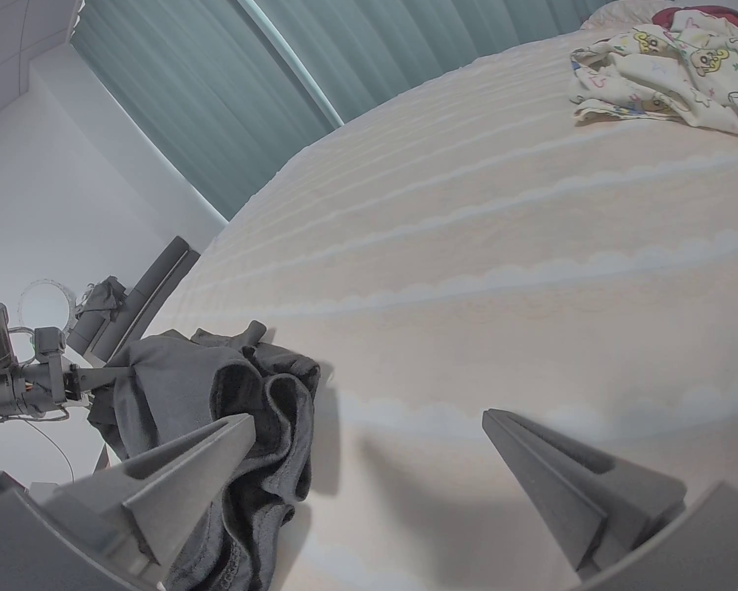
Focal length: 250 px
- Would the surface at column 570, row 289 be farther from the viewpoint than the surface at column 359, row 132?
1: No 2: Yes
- 1
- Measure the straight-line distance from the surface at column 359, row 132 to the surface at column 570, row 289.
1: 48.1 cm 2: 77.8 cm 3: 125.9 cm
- 2
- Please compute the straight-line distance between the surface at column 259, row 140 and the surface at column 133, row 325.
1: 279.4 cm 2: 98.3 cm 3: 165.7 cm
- 3
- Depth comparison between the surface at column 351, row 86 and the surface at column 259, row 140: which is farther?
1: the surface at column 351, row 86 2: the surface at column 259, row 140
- 2
